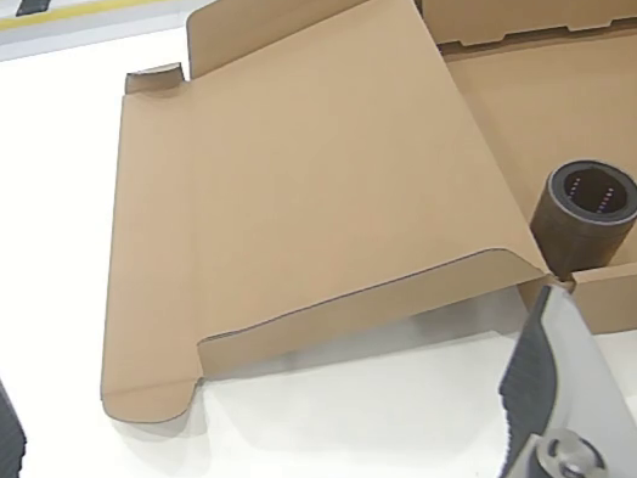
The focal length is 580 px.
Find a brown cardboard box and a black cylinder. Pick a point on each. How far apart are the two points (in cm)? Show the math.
Brown cardboard box: pixel (313, 190), depth ≈ 39.8 cm
Black cylinder: pixel (587, 207), depth ≈ 34.0 cm
Difference across the image ≈ 15.6 cm
Depth difference = 39.8 − 34.0 = 5.8 cm
Total distance = √(difference across the image² + depth difference²) = √(15.6² + 5.8²) = 16.6 cm
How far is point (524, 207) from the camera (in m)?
0.407
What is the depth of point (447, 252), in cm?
32.9
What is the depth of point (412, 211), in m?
0.355
